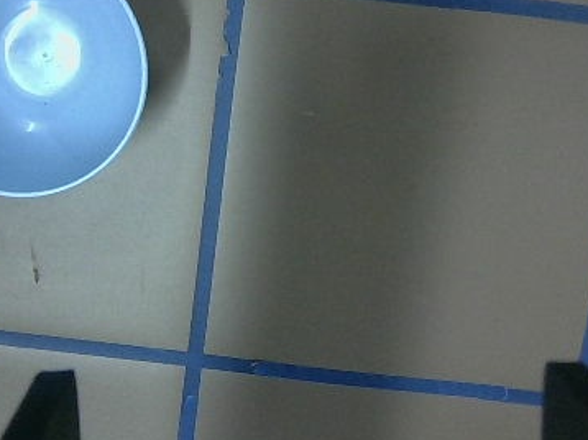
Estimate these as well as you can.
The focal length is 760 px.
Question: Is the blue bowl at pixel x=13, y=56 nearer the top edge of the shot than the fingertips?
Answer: yes

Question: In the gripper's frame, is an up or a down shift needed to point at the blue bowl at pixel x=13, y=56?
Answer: up

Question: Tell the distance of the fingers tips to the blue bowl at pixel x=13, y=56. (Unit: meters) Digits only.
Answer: 0.319

